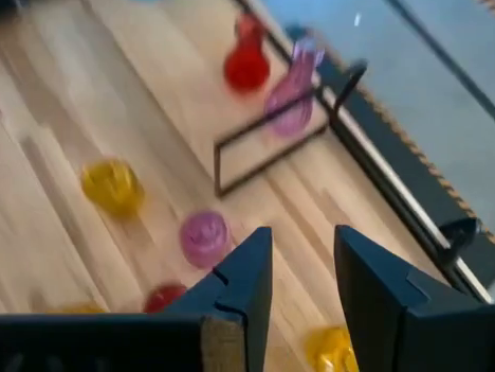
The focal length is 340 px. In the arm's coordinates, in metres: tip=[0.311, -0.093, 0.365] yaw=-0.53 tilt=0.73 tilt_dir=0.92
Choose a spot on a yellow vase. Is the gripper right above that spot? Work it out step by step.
Yellow vase: at (111, 187)
Where the gripper would land: (248, 295)
Offset right in the image ≈ -0.167 m
Offset up in the image ≈ 0.112 m
Image right, in the arm's axes = (cos(yaw), sin(yaw)) = (cos(-0.53), sin(-0.53)) = (0.863, -0.506)
Image up, in the arm's axes = (-sin(yaw), cos(yaw)) = (0.506, 0.863)
Move = offset right × image right + offset up × image up = -0.167 × (0.863, -0.506) + 0.112 × (0.506, 0.863) = (-0.087, 0.181) m
Target = tip + move = (0.311, -0.093) + (-0.087, 0.181) = (0.224, 0.088) m
Distance to move = √((-0.087)² + 0.181²) = 0.201 m
Lined up (within 0.02 m)? 0.201 ≥ 0.02, so no
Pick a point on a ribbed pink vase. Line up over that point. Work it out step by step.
Ribbed pink vase: at (205, 233)
Where the gripper would land: (248, 295)
Offset right in the image ≈ -0.053 m
Offset up in the image ≈ 0.057 m
Image right, in the arm's axes = (cos(yaw), sin(yaw)) = (cos(-0.53), sin(-0.53)) = (0.863, -0.506)
Image up, in the arm's axes = (-sin(yaw), cos(yaw)) = (0.506, 0.863)
Move = offset right × image right + offset up × image up = -0.053 × (0.863, -0.506) + 0.057 × (0.506, 0.863) = (-0.017, 0.076) m
Target = tip + move = (0.311, -0.093) + (-0.017, 0.076) = (0.294, -0.017) m
Distance to move = √((-0.017)² + 0.076²) = 0.078 m
Lined up before moving (within 0.02 m)? 0.078 ≥ 0.02, so no
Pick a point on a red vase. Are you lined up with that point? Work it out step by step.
Red vase: at (248, 65)
Where the gripper would land: (248, 295)
Offset right in the image ≈ -0.015 m
Offset up in the image ≈ 0.291 m
Image right, in the arm's axes = (cos(yaw), sin(yaw)) = (cos(-0.53), sin(-0.53)) = (0.863, -0.506)
Image up, in the arm's axes = (-sin(yaw), cos(yaw)) = (0.506, 0.863)
Move = offset right × image right + offset up × image up = -0.015 × (0.863, -0.506) + 0.291 × (0.506, 0.863) = (0.134, 0.259) m
Target = tip + move = (0.311, -0.093) + (0.134, 0.259) = (0.445, 0.166) m
Distance to move = √(0.134² + 0.259²) = 0.292 m
Lined up (within 0.02 m)? 0.292 ≥ 0.02, so no
